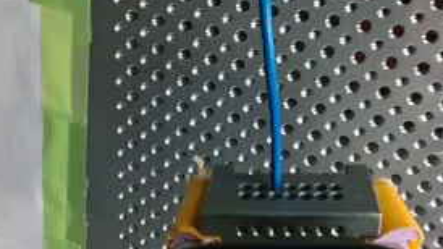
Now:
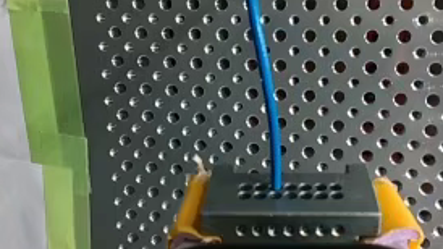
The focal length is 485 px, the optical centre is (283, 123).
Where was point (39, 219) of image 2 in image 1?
[34, 66]
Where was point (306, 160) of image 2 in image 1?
[328, 30]
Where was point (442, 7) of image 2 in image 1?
out of view
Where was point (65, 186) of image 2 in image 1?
[63, 33]
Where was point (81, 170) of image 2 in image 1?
[81, 16]
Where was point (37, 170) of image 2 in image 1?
[34, 12]
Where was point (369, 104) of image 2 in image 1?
out of view
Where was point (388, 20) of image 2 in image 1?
out of view
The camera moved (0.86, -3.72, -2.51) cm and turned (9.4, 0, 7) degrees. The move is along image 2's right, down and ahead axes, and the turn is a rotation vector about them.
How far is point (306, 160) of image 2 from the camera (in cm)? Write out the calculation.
In image 1: (328, 30)
Lens distortion: small
Without the rotation = (328, 30) rotated by (-9.4, 0, -7) degrees = (321, 106)
Parallax in y = 106 − 160 = -54 px
Pixels from centre = 106 − 123 = -17 px
Depth = (focal length × move down − pixels from centre × move ahead) / parallax = (485 × (-3.72) − (-17) × (-2.51)) / (-54) = (-1804.2 − 42.67) / (-54) = -1846.87 / (-54) = 34.2 cm
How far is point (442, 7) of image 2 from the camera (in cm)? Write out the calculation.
In image 1: out of view, so can't triangulate
Estimated depth ≈ 30.0 cm
